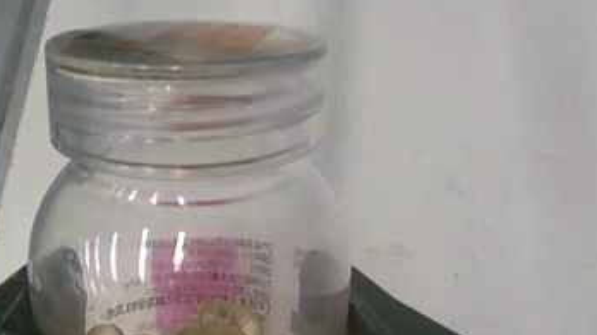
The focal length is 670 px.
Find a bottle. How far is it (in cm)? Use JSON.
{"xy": [191, 270], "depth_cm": 8.6}
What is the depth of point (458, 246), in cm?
31.4
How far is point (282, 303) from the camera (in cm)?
8.9
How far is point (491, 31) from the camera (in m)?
0.354
